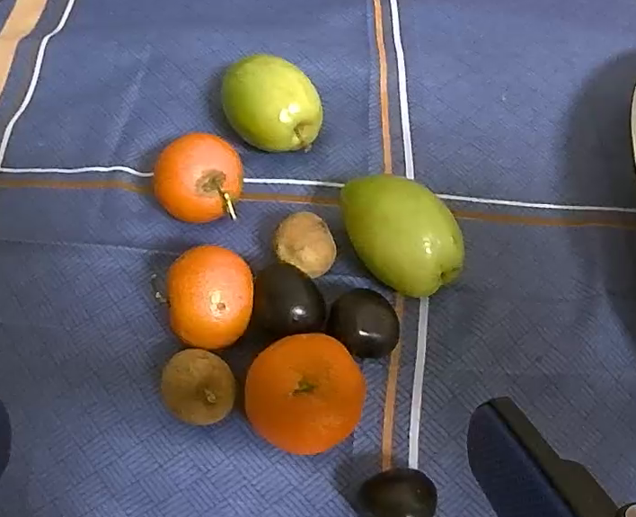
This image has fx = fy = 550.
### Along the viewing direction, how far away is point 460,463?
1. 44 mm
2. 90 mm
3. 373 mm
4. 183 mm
4

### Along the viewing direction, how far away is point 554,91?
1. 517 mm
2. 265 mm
2

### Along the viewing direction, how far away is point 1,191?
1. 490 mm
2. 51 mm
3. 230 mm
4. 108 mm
3

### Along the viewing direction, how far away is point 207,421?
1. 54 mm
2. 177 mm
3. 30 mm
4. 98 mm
2

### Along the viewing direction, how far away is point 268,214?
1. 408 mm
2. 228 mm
2

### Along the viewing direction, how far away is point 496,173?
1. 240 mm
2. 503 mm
1

